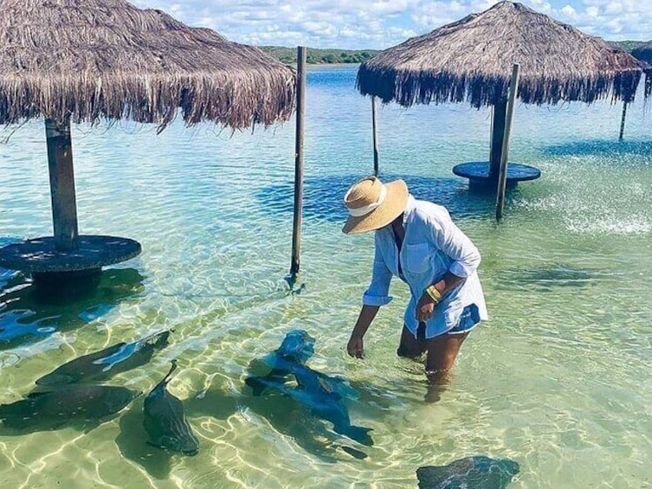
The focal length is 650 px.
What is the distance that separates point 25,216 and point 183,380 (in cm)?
599

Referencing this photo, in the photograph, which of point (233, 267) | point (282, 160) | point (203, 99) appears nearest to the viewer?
point (203, 99)

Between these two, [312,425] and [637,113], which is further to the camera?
[637,113]

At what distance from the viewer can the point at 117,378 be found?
4896mm

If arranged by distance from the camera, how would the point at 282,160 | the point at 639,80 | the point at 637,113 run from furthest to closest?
the point at 637,113
the point at 282,160
the point at 639,80

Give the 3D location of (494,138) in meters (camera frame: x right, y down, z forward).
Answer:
(3.00, -1.88, 11.61)

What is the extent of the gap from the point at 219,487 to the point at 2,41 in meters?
4.20

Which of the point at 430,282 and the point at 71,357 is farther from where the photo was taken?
the point at 71,357

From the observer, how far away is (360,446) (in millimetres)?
4153

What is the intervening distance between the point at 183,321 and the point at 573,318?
369cm

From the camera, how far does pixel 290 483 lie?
382 cm

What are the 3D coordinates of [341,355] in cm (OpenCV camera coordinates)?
(13, 92, 543)

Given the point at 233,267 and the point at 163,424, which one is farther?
the point at 233,267

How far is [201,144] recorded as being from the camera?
17672mm

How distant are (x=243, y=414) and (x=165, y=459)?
0.70 m

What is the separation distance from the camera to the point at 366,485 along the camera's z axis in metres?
3.80

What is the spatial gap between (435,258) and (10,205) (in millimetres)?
8672

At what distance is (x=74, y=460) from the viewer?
3948 millimetres

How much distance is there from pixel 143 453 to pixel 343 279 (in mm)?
3611

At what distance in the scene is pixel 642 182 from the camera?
12.6 m

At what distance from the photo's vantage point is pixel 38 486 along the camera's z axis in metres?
3.72

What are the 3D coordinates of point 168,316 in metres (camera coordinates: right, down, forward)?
(-1.51, 0.69, 6.20)

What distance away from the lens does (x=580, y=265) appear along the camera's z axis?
7.77 metres
